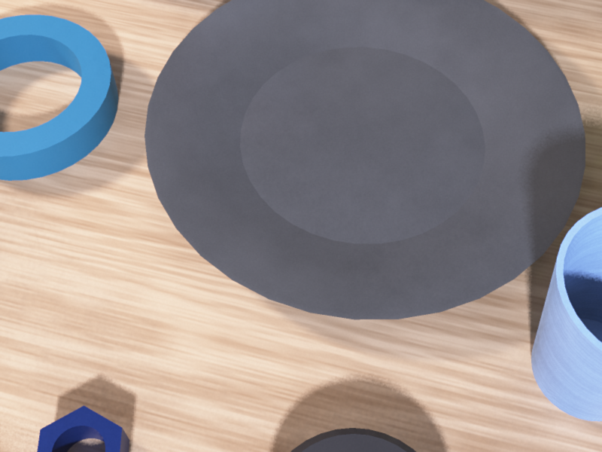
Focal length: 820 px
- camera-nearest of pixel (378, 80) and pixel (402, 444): pixel (402, 444)
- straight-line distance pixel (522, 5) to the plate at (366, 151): 16.8 cm
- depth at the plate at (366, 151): 48.9 cm
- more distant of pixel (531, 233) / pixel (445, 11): pixel (445, 11)
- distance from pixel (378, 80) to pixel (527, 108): 9.3 cm
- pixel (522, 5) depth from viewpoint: 55.8 cm
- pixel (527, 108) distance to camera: 49.5 cm
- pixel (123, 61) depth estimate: 53.1 cm
